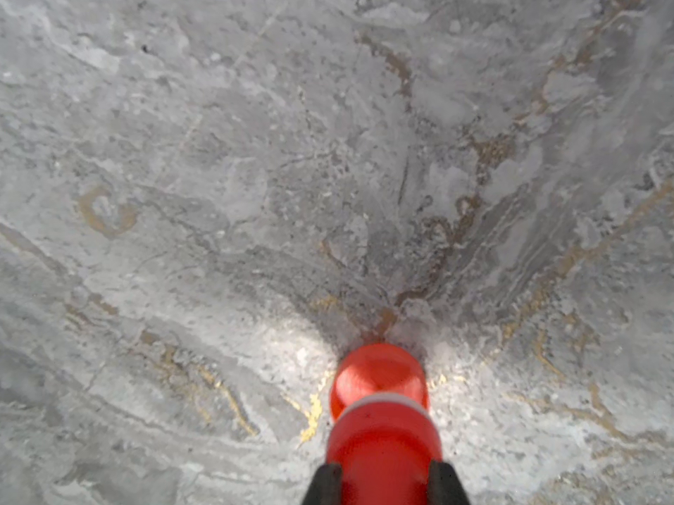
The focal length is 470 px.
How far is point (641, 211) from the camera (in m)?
0.12
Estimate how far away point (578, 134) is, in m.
0.12
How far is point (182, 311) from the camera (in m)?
0.13
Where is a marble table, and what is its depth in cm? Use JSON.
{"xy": [612, 469], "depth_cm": 13.6}
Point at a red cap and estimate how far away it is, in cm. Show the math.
Pixel: (376, 377)
Endpoints: (332, 383), (424, 374)
Size in the image = √((424 - 332)² + (383 - 374)²) = 92 px
True size ≈ 2.4 cm
Distance from the camera = focal length × true size / size in the image = 470 × 2.4 / 92 = 12.3 cm
